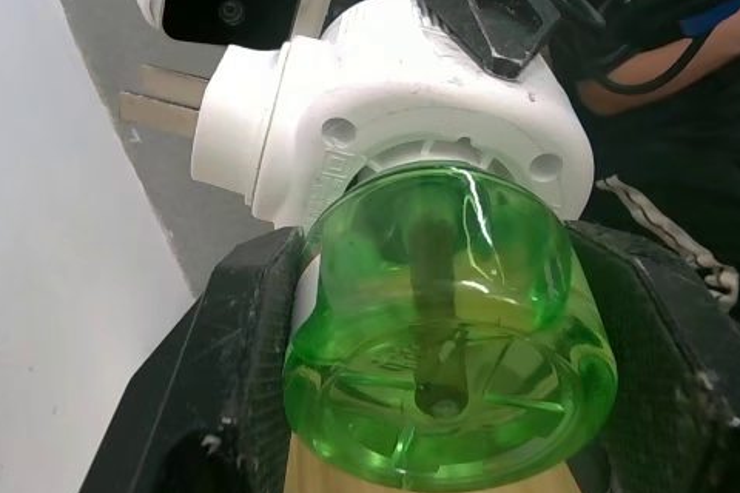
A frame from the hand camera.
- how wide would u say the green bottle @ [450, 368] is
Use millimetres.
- About 38 mm.
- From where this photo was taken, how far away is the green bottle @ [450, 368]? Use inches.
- About 3.0 in.
